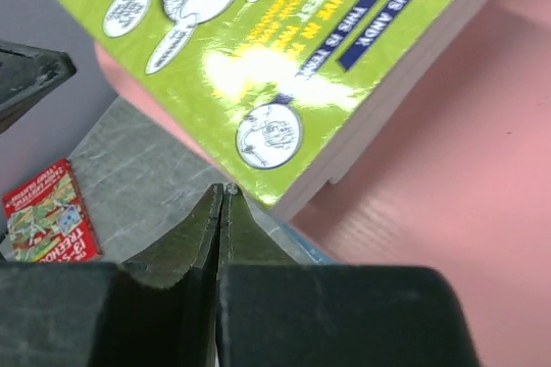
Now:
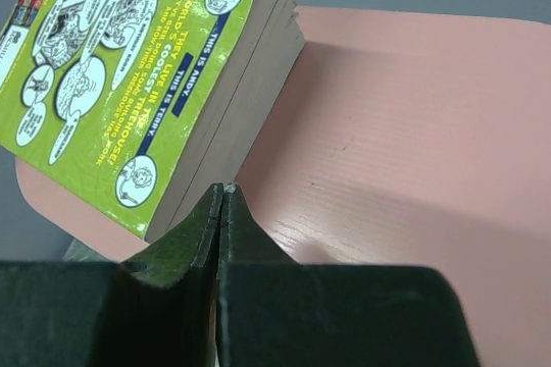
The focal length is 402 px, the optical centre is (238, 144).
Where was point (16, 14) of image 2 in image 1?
out of view
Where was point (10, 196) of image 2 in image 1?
hidden
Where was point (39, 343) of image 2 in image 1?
on the gripper
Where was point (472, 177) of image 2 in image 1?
out of view
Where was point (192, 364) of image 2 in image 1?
on the gripper
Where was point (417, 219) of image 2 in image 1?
out of view
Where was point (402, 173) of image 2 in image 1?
out of view
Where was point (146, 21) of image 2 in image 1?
out of view
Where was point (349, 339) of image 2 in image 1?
on the gripper
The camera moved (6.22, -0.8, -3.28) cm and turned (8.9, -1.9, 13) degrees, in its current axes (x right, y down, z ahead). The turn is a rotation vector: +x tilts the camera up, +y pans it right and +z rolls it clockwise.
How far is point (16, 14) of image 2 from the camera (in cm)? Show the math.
Match in image 1: out of view, so can't triangulate
Depth by eye ≈ 26.7 cm
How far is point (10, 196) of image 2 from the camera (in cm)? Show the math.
Match in image 1: hidden, so can't triangulate
Depth by eye ≈ 67.0 cm
